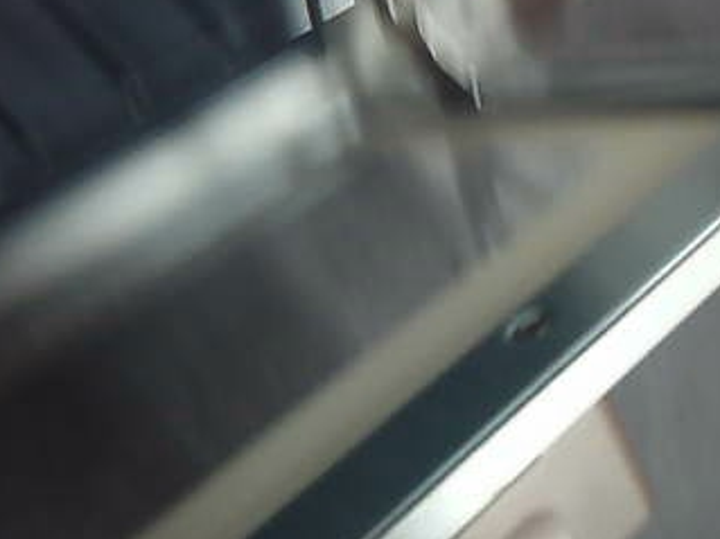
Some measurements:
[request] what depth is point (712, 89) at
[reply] 0.169 m
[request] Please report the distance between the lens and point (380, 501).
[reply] 0.107 m
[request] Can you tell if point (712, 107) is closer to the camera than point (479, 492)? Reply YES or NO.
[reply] NO
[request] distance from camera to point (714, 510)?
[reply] 0.297 m
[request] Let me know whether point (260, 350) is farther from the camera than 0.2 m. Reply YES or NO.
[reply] YES
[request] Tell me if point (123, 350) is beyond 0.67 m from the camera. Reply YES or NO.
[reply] NO
